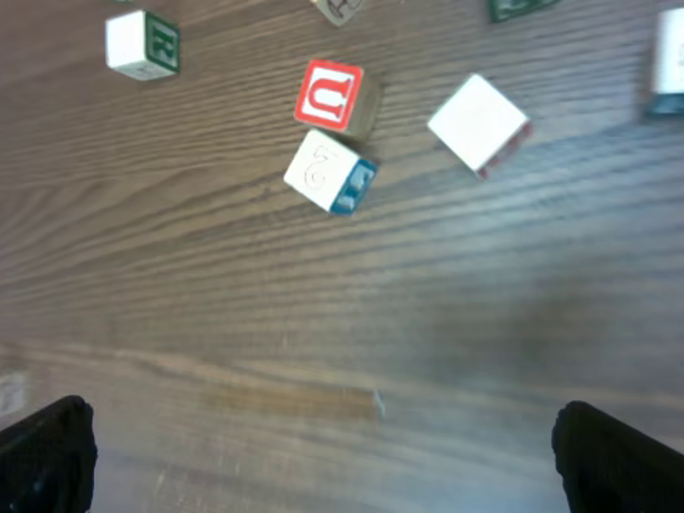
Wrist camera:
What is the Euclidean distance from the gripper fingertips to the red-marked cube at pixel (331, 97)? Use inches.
6.5 inches.
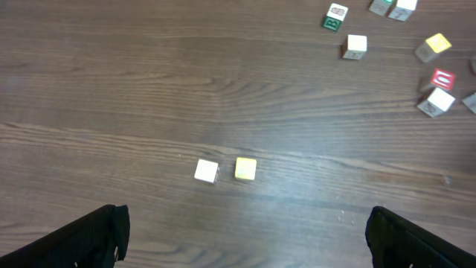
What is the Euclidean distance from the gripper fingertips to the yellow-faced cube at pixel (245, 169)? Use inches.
10.5 inches.
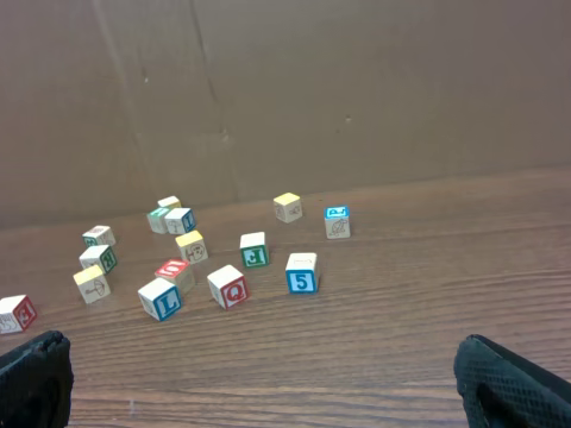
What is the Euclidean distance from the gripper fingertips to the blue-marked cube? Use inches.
11.9 inches.
